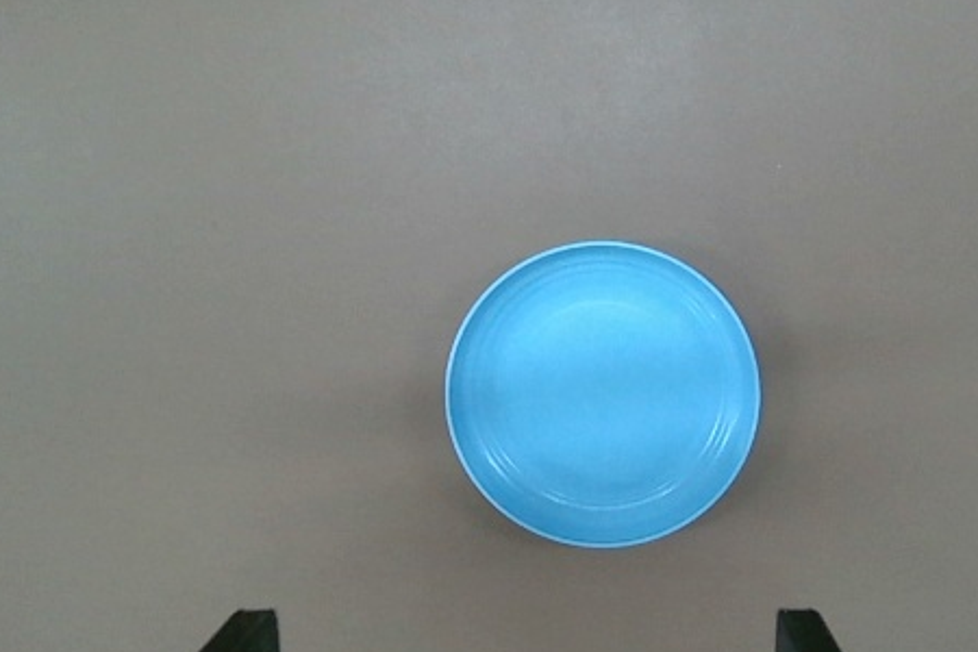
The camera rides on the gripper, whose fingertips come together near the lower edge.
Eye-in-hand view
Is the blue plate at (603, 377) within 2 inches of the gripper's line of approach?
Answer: yes
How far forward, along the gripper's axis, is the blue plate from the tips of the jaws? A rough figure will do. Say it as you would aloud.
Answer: fifteen inches
